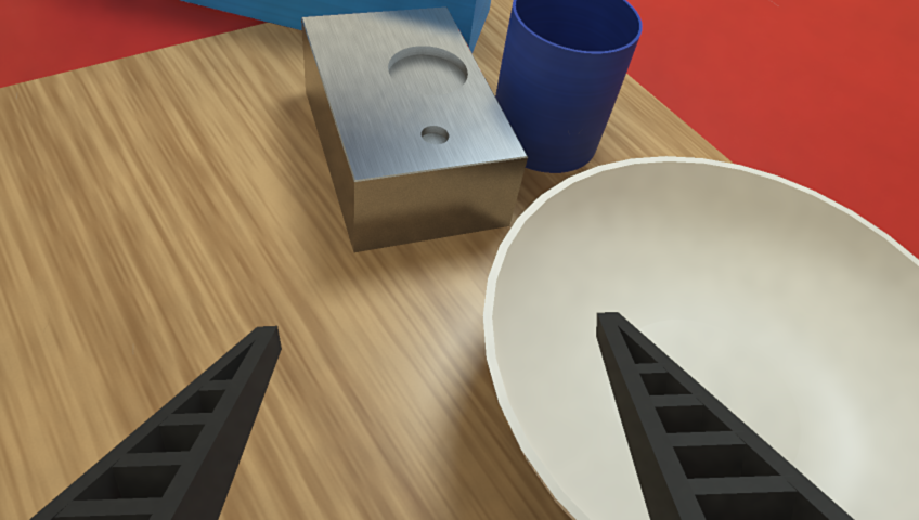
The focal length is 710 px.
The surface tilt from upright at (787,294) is 53 deg.
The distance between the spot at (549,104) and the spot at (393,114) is 7.1 centimetres.
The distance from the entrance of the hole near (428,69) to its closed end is 0.5 centimetres.
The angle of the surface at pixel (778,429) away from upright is 90 deg.
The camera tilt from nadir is 39 deg.
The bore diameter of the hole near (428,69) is 3.6 centimetres.
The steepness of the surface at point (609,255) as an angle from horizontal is 37 deg.
